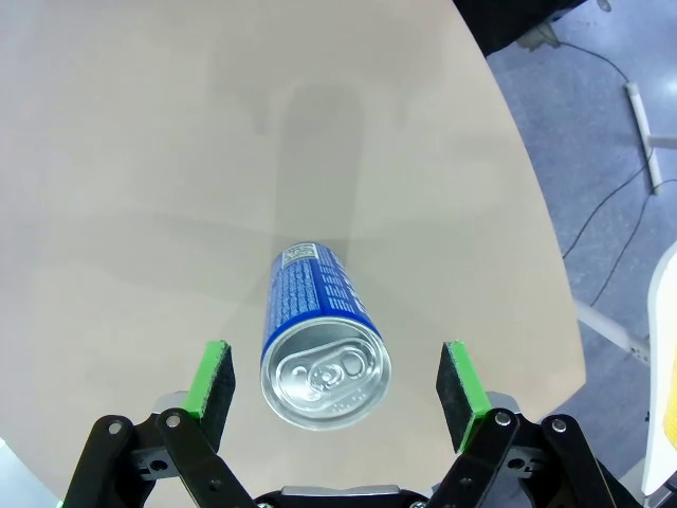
What's the camera depth reading for the spot at pixel (351,339)? Report lengths in inches. Leave out the unit.

5.6

The spot at pixel (129,291) or the blue can at (318,339): which one is farther away from the camera?

spot at pixel (129,291)

What is the depth value of the spot at pixel (491,472)? Report lengths in inches. Leave out the unit.

2.8

Under 13 inches from the camera, the spot at pixel (315,273)? Reply YES or NO.

YES

Tell me the distance between the spot at pixel (491,472) and the blue can at (318,339). Report lengths in inches. Leave out the unit.

3.3

Let me check the distance from the spot at pixel (315,273) to the spot at pixel (550,181). Report lengths in inches. Leave out the unit.

50.6

Which of the spot at pixel (550,181) or the spot at pixel (237,306) is the shorter distance from the camera?

spot at pixel (237,306)

Camera-to-spot at pixel (658,143) range? Report lengths in inches. Leave out the unit.

44.9

